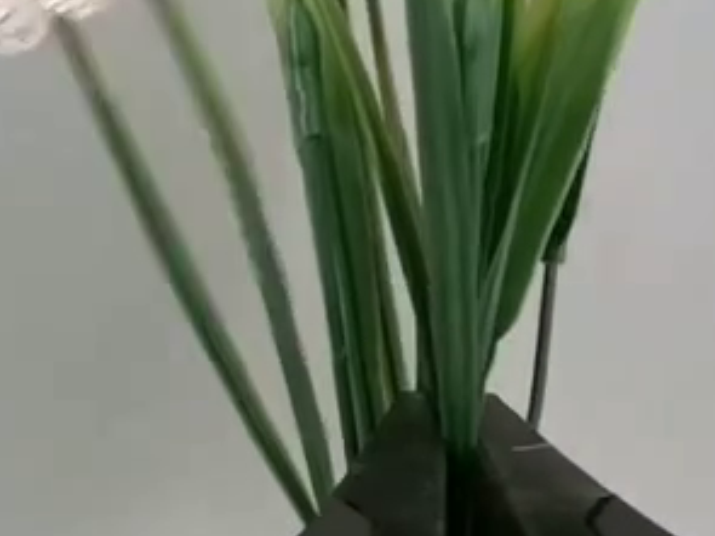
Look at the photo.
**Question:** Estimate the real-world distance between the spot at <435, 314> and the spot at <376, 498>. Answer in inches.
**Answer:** 1.3

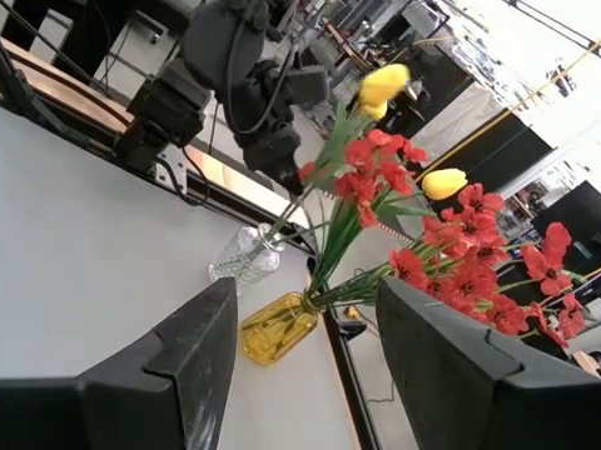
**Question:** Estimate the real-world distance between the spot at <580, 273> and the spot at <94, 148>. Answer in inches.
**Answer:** 119.0

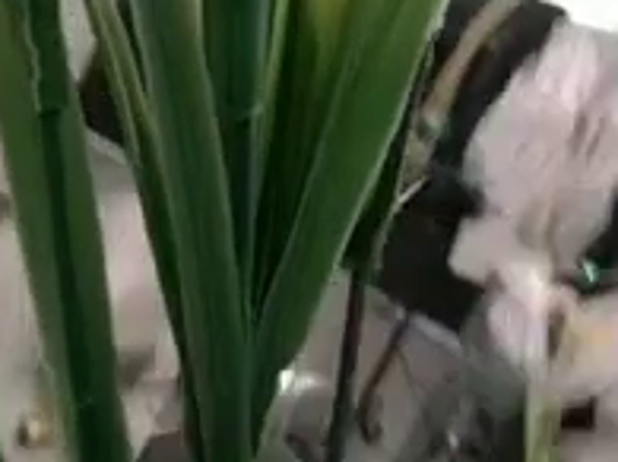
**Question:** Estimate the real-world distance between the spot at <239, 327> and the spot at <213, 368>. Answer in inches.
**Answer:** 0.2

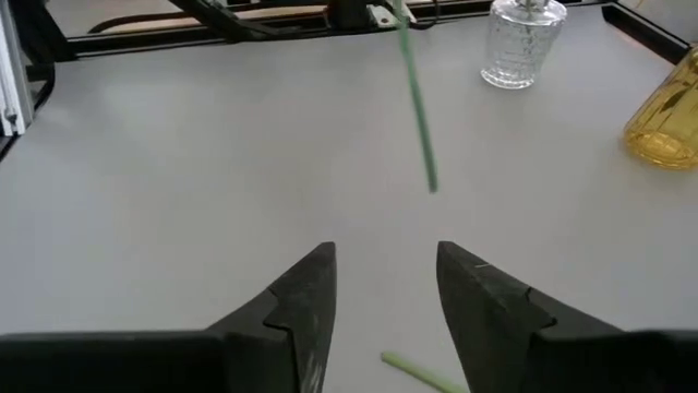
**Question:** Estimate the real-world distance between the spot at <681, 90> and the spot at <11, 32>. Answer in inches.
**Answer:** 24.4

